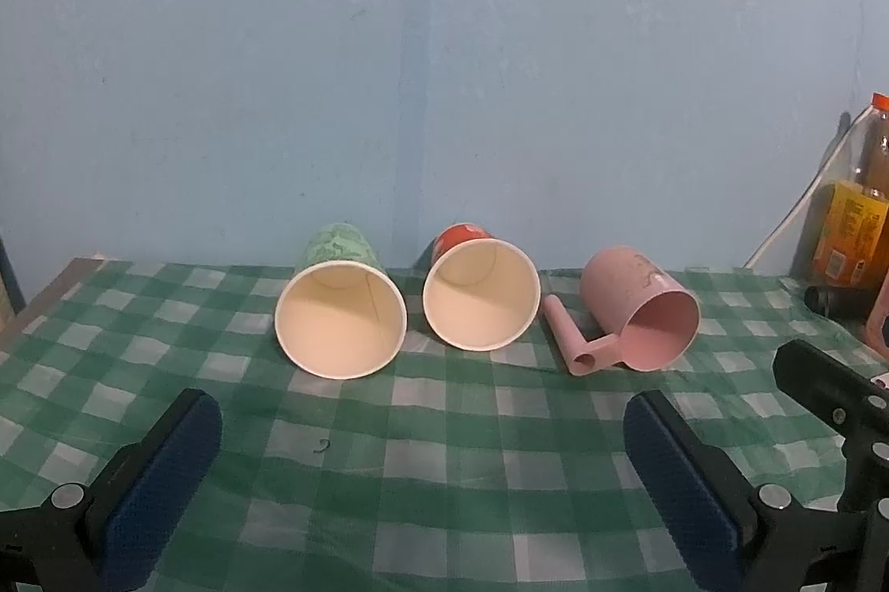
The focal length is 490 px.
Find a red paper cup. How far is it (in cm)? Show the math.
Location: (479, 293)
Edges: (462, 350), (499, 239)
Size in the image = √((499 − 462)² + (350 − 239)²) = 117 px
Physical size ≈ 9.0 cm
Depth = focal length × physical size ÷ size in the image = 490 × 9.0 ÷ 117 = 37.7 cm
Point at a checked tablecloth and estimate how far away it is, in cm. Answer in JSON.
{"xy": [423, 509], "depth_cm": 23.2}
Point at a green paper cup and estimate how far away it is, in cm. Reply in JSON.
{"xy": [340, 319], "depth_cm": 36.6}
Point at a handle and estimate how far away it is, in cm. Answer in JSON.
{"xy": [571, 337], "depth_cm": 35.6}
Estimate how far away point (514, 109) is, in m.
0.421
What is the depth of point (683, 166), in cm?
45.2
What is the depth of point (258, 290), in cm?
42.1
